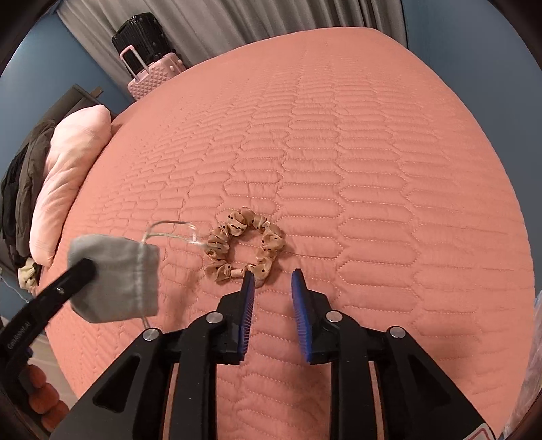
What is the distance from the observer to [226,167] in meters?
0.24

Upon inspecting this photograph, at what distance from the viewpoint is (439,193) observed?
14.0 centimetres

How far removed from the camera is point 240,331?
74mm

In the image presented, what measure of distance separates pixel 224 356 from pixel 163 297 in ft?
0.50

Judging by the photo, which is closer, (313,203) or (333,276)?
(333,276)

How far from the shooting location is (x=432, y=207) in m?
0.14

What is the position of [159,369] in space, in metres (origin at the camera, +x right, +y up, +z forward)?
(-0.040, -0.051, 0.053)

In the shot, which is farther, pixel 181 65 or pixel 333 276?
pixel 181 65

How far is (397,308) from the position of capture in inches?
4.62

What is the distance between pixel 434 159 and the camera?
15.5cm

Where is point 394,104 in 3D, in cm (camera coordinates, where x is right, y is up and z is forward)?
(16.2, 16.2, 20.7)

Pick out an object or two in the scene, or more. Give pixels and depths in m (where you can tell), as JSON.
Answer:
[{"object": "tan dotted scrunchie", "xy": [244, 250], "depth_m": 0.180}, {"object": "pink pillow", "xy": [68, 176]}]

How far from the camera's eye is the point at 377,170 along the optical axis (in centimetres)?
17.2

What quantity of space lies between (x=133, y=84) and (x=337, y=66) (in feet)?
5.12

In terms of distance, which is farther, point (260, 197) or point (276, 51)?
point (276, 51)

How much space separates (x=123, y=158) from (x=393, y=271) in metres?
0.63

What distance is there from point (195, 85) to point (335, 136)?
0.58 metres

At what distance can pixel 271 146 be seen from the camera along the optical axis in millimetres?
234
